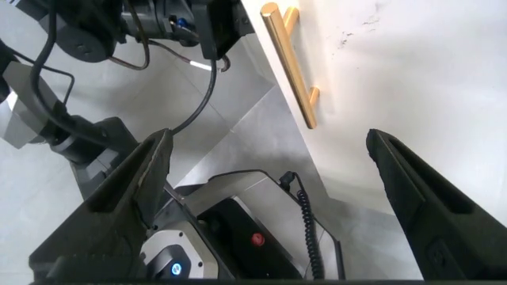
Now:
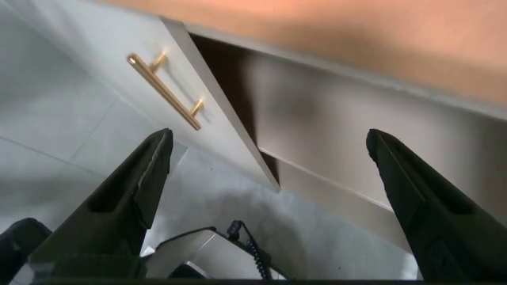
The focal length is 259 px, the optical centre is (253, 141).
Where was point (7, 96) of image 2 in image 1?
out of view
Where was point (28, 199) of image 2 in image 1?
[145, 77]
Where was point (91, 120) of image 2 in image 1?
hidden
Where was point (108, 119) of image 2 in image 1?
hidden
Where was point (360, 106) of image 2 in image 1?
out of view
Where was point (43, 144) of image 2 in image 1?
hidden
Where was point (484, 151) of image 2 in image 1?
out of view
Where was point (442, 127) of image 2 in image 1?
out of view
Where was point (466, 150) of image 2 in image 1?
out of view
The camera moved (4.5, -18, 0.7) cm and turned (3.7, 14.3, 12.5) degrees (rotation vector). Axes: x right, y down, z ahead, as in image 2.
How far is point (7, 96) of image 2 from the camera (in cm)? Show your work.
Match in image 1: out of view, so can't triangulate
Estimated depth ≈ 48.3 cm
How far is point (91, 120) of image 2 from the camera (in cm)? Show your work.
Match in image 1: hidden, so can't triangulate
Estimated depth ≈ 63.4 cm
